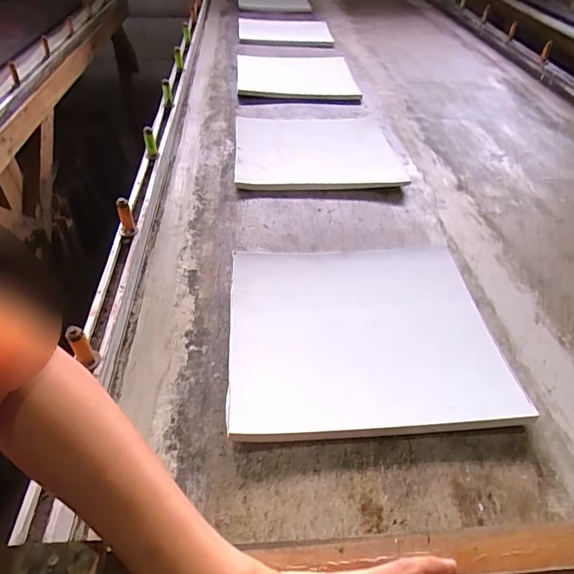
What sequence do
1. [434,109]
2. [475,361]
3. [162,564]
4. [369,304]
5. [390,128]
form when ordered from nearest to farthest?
[162,564] → [475,361] → [369,304] → [390,128] → [434,109]

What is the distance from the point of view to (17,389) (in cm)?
24.4

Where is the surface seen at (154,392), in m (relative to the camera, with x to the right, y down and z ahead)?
(-0.124, 0.099, 0.401)

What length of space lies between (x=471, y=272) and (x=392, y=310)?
15.4 cm

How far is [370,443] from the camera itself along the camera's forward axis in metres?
0.37

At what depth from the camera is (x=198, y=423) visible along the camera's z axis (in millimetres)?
379

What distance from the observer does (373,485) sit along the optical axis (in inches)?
13.60

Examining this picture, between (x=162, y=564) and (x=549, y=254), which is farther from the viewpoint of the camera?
(x=549, y=254)

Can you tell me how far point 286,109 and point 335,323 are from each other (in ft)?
1.96

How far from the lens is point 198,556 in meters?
0.23

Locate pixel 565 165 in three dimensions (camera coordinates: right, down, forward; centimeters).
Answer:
(50.2, -21.8, 76.8)

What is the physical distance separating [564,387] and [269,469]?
302 mm

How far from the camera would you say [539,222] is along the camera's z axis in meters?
0.64

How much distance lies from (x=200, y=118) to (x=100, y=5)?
3.174 ft

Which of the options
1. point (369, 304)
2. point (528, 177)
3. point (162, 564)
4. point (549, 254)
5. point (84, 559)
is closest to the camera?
point (162, 564)

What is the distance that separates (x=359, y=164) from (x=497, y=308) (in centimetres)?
30.9

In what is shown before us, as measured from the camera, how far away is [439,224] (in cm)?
61.4

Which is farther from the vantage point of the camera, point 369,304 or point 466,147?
point 466,147

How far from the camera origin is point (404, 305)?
456 millimetres

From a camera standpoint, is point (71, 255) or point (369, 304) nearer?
point (369, 304)

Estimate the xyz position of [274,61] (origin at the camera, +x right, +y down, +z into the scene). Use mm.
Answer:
(-33, -610, 1155)

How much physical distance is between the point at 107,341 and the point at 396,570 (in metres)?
0.30

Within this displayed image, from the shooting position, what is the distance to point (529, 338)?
470 mm
